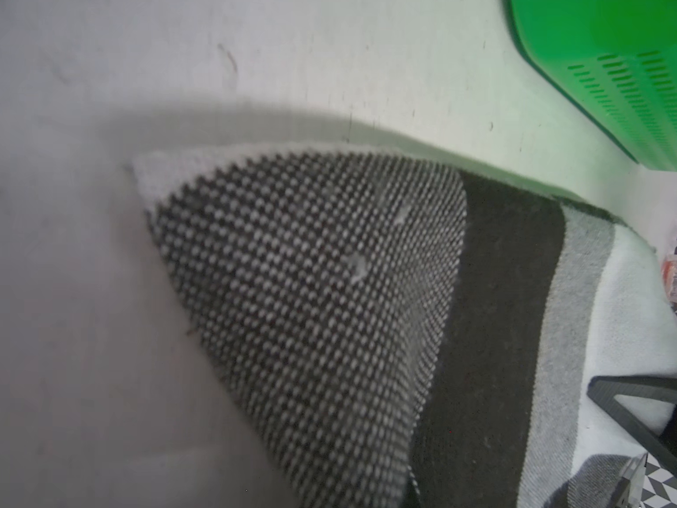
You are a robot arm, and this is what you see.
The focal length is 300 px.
Find the depth of point <455, 375>. In centimetres, please. Digits only. 10.9
quick check: point <184, 406> or point <589, 24> closer to cam? point <184, 406>
Please report the distance between the lens and point <636, 274>. In centimetres, please. Digits only. 19.1
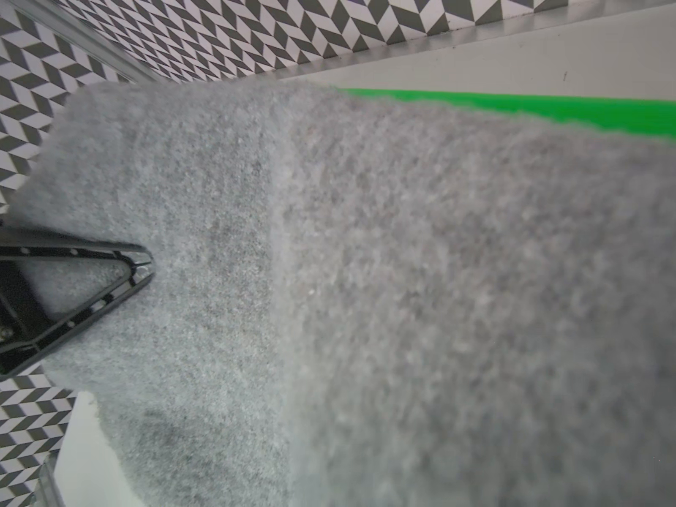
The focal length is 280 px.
Find the depth of point <237, 241>. In centimetres, please. Digits only. 13.6
quick check: point <146, 102> or point <190, 17> closer to cam? point <146, 102>
Please report the distance between the lens and point <51, 244>. In centimetres, please. Digits only. 15.5
